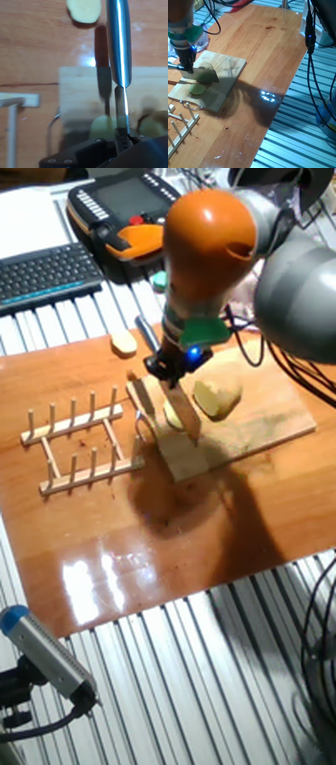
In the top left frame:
What depth does the camera see the shiny blade seen at x=119, y=42 at? I need it in mm. Number only. 189
How far back from the lens is point x=36, y=13? I need it in mm. Number only. 342
the depth at point x=152, y=31? I need it in mm. Number only. 338
distance camera point x=137, y=80
I need it in mm. Number only. 320
what is distance of point x=70, y=29 to the camera
I need it in mm. Number only. 340
What's the depth of point x=95, y=132 in this frame? I need it in mm. Number only. 314
If I'm looking through this camera, how far away is point x=39, y=51? I need it in mm. Number only. 340
